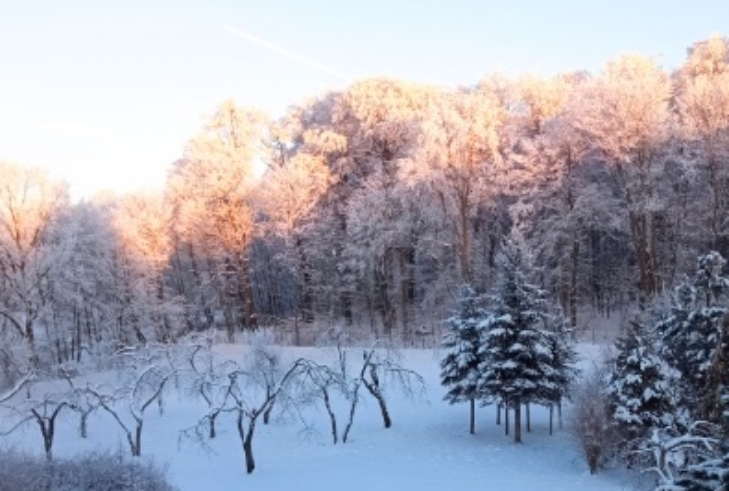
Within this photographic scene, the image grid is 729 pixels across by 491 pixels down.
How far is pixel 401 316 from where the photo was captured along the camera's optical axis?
35.0 metres

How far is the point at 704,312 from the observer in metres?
17.9

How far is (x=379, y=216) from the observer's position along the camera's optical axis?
33.0 m

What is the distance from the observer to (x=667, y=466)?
1128cm

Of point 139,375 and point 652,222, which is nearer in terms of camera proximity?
point 139,375

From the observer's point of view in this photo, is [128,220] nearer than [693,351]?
No

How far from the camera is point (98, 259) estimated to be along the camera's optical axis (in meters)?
34.6

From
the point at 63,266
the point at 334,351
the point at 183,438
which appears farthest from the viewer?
the point at 63,266

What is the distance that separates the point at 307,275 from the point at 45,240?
1175cm

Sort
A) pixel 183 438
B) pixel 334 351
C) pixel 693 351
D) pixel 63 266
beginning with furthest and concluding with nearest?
1. pixel 63 266
2. pixel 334 351
3. pixel 183 438
4. pixel 693 351

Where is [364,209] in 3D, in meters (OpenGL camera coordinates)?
(0.01, 1.57, -33.22)

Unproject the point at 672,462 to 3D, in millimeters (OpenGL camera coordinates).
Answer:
(5373, -3776, -12623)

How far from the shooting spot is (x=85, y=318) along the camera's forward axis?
34.9 metres

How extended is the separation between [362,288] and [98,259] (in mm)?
12129

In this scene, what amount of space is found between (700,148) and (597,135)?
380 centimetres

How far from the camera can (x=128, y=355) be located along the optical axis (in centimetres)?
2606

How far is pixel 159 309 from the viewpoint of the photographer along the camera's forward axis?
33382 mm

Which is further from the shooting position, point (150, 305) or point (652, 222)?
point (150, 305)

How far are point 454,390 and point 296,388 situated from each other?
15.5 ft

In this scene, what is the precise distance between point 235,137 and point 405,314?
11218 millimetres

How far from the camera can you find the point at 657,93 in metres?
28.6

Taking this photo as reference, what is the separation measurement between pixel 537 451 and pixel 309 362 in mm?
6989

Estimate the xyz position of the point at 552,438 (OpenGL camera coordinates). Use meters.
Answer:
(5.62, -5.75, -21.81)
